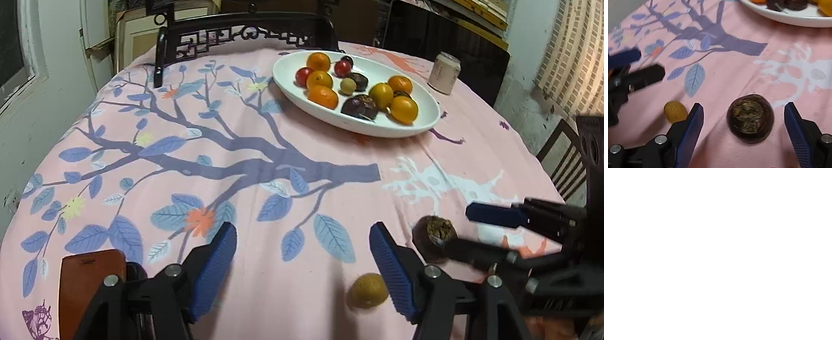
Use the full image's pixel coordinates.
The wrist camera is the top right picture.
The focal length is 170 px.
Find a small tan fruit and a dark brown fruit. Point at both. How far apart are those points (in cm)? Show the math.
Small tan fruit: at (675, 111), depth ≈ 15.5 cm
Dark brown fruit: at (750, 118), depth ≈ 13.4 cm
Offset across the image ≈ 7.4 cm
Depth offset = 15.5 − 13.4 = 2.1 cm
Distance = √(offset across the image² + depth offset²) = √(7.4² + 2.1²) = 7.7 cm
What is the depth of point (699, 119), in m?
0.109
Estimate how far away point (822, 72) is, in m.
0.171
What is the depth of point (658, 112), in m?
0.178
